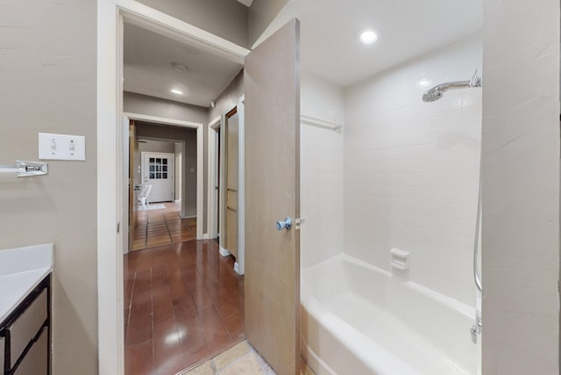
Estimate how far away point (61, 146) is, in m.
0.893
